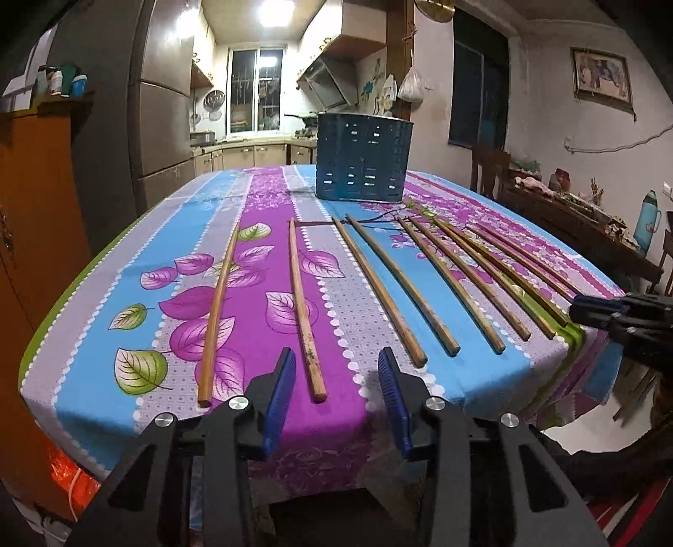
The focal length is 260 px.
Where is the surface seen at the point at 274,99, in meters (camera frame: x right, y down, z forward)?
(-0.850, -2.588, 2.829)

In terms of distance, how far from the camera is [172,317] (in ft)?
0.506

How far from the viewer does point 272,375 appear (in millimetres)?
93

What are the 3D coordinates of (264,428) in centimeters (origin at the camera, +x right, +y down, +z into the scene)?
(-2.1, 4.2, 6.7)

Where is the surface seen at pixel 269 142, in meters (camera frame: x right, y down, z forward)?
(-0.783, -1.704, 2.666)

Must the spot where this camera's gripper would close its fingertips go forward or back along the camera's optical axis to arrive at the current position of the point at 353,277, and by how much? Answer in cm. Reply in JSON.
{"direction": "forward", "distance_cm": 7.6}

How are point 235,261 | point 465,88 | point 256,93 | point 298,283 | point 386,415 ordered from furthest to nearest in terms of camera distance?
point 256,93, point 465,88, point 235,261, point 298,283, point 386,415

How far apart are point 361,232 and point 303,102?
11.711ft

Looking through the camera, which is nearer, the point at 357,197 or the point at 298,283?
the point at 298,283

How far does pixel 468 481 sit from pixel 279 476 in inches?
4.27

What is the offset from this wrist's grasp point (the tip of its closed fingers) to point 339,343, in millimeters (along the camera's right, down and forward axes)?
(2, -2, 17)

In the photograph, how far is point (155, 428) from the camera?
56 mm

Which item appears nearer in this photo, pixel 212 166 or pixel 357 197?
pixel 357 197

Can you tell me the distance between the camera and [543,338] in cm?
15.1

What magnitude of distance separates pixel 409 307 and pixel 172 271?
20.4 cm

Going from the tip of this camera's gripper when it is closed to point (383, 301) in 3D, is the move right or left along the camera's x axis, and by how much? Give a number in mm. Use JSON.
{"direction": "right", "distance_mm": 34}

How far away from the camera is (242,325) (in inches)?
6.11

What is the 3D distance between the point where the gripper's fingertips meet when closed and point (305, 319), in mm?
36

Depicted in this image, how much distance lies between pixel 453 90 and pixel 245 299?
210.8 centimetres

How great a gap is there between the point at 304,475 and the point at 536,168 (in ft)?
8.263

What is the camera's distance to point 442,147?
5.144ft

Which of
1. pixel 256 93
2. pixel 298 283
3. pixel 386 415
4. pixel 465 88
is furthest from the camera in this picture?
pixel 256 93

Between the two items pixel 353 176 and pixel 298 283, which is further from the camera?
pixel 353 176

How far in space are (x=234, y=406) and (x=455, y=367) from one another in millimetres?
119

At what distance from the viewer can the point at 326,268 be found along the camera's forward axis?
0.218 metres

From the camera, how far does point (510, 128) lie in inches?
65.94

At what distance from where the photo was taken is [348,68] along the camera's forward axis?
5.910ft
